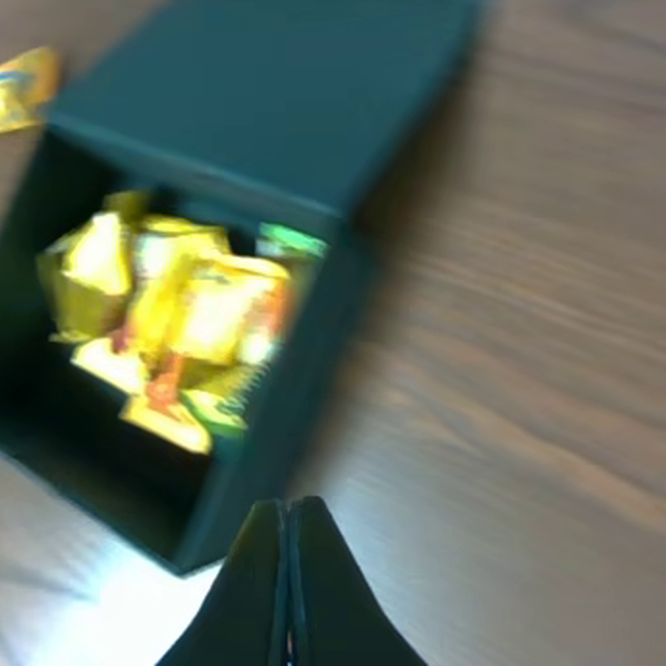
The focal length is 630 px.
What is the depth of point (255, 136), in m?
0.324
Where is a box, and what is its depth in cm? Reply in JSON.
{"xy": [249, 109], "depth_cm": 33.7}
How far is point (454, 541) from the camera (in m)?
0.320
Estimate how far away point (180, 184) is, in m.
0.379
